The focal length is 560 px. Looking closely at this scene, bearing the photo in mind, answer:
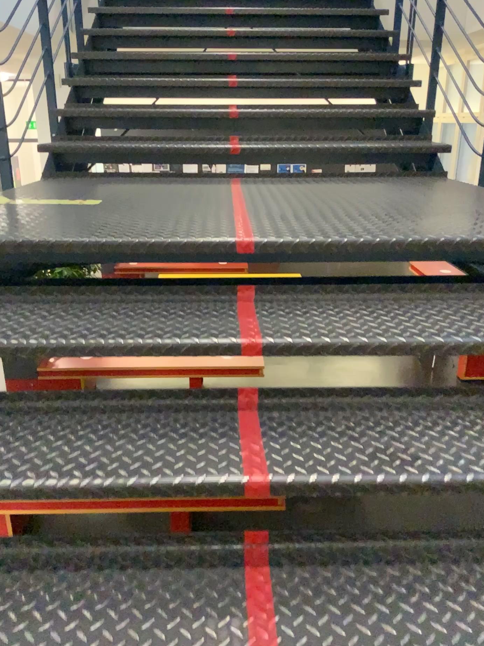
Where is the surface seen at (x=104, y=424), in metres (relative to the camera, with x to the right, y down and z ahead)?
(-0.31, 0.23, 1.26)

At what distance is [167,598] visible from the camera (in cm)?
103

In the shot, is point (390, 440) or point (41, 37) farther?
point (41, 37)

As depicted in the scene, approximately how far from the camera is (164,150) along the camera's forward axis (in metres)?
2.90

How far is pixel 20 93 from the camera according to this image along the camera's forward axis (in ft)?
8.72

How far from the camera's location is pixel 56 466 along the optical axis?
1.11 meters

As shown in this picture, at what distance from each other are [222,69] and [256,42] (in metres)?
0.37

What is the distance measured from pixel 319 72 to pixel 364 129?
68cm

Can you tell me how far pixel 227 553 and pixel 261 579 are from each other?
11 cm

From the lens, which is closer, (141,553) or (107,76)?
(141,553)

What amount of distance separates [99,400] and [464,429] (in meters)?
0.84

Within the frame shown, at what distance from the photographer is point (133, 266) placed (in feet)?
5.15

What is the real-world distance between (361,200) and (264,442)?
1.22 metres

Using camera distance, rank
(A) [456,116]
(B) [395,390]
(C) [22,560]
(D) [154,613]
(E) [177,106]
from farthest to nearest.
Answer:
(E) [177,106], (A) [456,116], (B) [395,390], (C) [22,560], (D) [154,613]

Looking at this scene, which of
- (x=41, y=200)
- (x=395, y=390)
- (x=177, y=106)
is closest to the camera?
(x=395, y=390)

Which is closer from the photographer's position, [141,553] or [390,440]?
[141,553]

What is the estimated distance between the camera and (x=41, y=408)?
1.31m

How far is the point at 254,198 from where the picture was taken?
7.05ft

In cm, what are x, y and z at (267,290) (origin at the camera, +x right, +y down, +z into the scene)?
(7, -9, 158)

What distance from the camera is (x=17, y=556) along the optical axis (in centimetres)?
112

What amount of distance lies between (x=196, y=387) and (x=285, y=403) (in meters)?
0.22

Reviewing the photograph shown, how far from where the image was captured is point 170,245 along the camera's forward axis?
1552 millimetres

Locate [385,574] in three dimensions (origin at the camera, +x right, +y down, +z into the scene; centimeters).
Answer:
(28, 48, 108)
